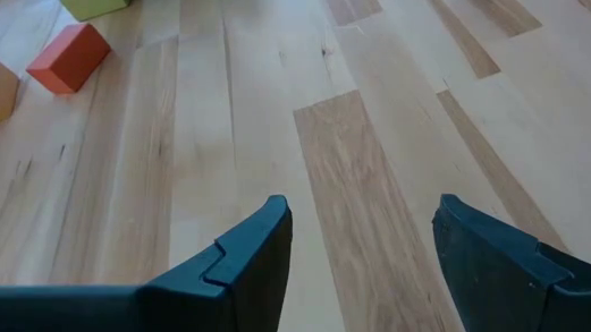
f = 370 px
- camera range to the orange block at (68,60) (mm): 320
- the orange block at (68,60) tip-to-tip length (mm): 67
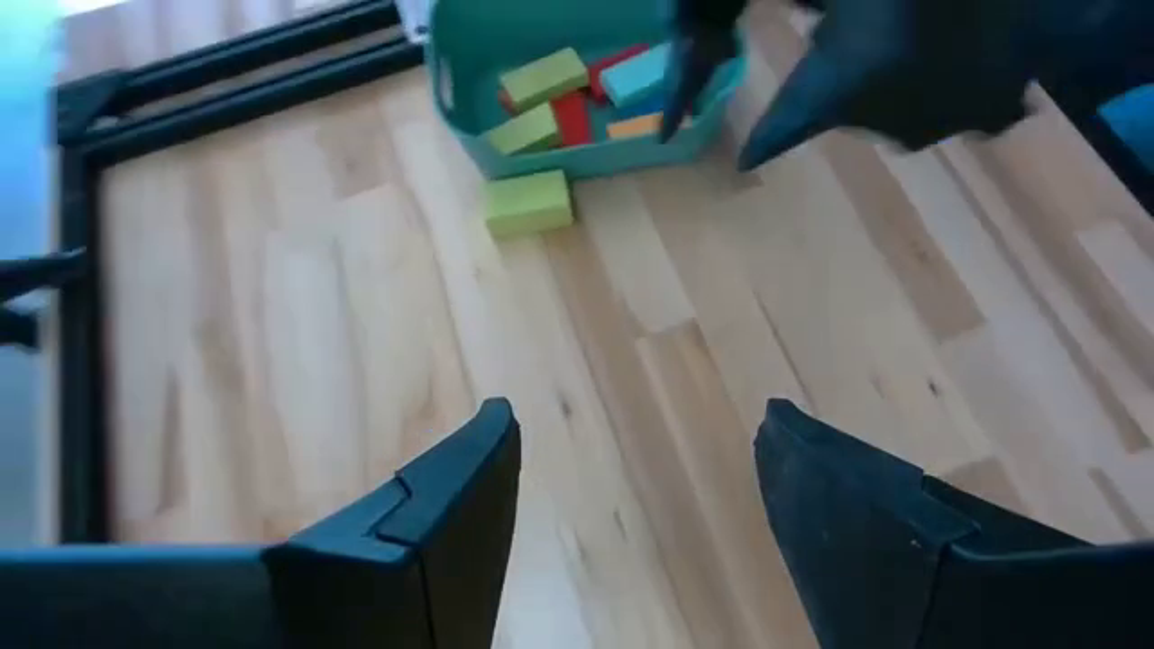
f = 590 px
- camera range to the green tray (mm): 446
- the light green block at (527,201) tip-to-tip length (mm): 58
